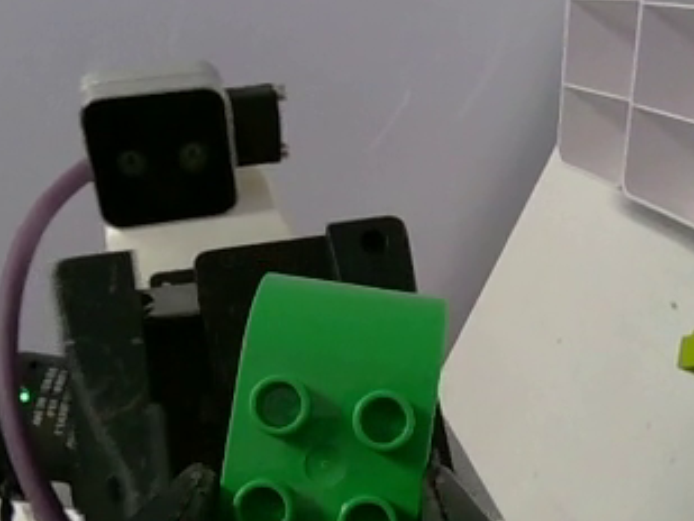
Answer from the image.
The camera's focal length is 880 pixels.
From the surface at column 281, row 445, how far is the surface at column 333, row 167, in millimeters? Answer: 674
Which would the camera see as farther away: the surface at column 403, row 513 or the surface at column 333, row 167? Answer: surface at column 333, row 167
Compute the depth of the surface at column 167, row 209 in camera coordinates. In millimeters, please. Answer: 274
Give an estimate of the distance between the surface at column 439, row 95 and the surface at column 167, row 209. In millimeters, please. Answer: 553
